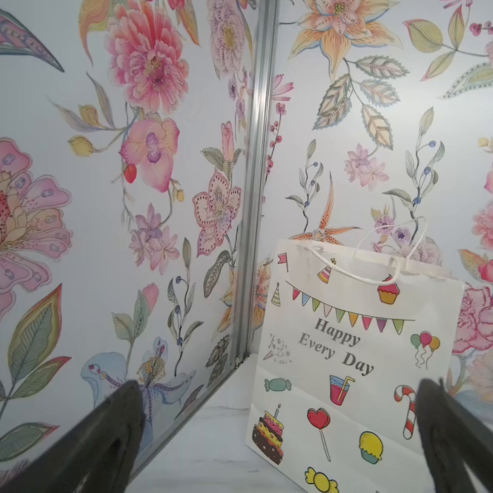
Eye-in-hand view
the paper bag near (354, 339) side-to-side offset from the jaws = 0.081 m right
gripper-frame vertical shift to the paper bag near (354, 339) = 0.135 m down
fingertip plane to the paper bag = 0.157 m
